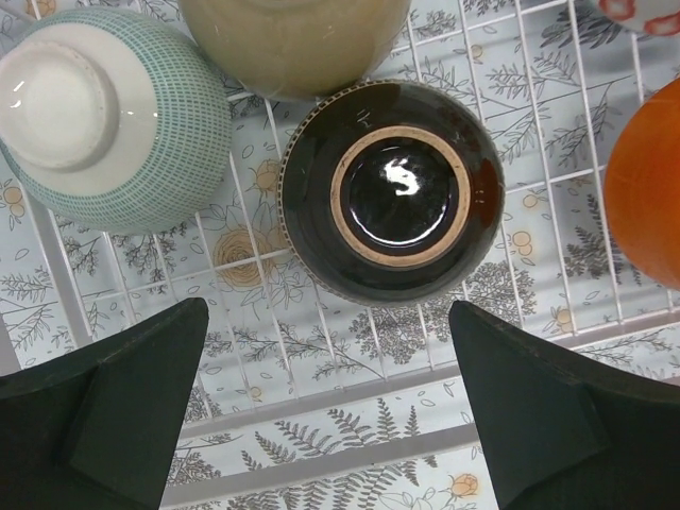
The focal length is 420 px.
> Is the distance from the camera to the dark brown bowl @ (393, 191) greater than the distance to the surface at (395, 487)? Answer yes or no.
no
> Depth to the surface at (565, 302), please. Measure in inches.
About 10.6 inches.
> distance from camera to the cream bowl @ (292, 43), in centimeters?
The cream bowl @ (292, 43) sits about 16.5 centimeters away.
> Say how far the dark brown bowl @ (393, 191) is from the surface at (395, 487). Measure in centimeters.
22.6 centimeters
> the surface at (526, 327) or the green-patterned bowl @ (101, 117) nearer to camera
The green-patterned bowl @ (101, 117) is closest.
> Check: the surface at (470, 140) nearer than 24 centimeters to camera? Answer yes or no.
yes
